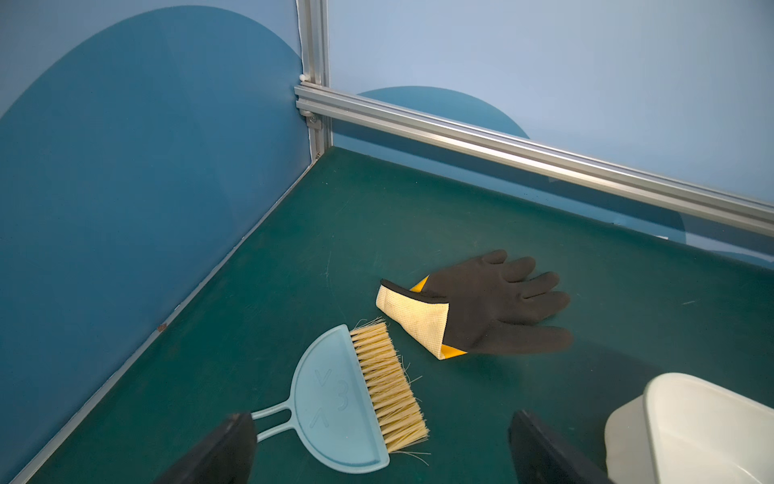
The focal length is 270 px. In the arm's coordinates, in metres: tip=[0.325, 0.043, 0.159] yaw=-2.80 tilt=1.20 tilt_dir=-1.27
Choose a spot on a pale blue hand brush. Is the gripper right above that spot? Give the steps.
Pale blue hand brush: at (334, 401)
Spot straight below the gripper: (362, 465)
Offset right in the image ≈ -0.026 m
Offset up in the image ≈ 0.041 m
Image right, in the arm's axes = (cos(yaw), sin(yaw)) = (cos(-2.80), sin(-2.80)) = (-0.942, -0.335)
Image up, in the arm's axes = (-sin(yaw), cos(yaw)) = (0.335, -0.942)
Move = offset right × image right + offset up × image up = -0.026 × (-0.942, -0.335) + 0.041 × (0.335, -0.942) = (0.038, -0.030) m
Target = tip + move = (0.325, 0.043) + (0.038, -0.030) = (0.363, 0.013) m
Length of the move = √(0.038² + (-0.030)²) = 0.048 m
Lined up (within 0.02 m)? 0.048 ≥ 0.02, so no
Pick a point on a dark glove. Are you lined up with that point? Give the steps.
Dark glove: at (490, 305)
Spot straight below the gripper: (362, 465)
Offset right in the image ≈ 0.126 m
Offset up in the image ≈ 0.127 m
Image right, in the arm's axes = (cos(yaw), sin(yaw)) = (cos(-2.80), sin(-2.80)) = (-0.942, -0.335)
Image up, in the arm's axes = (-sin(yaw), cos(yaw)) = (0.335, -0.942)
Move = offset right × image right + offset up × image up = 0.126 × (-0.942, -0.335) + 0.127 × (0.335, -0.942) = (-0.076, -0.162) m
Target = tip + move = (0.325, 0.043) + (-0.076, -0.162) = (0.249, -0.119) m
Length of the move = √((-0.076)² + (-0.162)²) = 0.179 m
Lined up (within 0.02 m)? 0.179 ≥ 0.02, so no
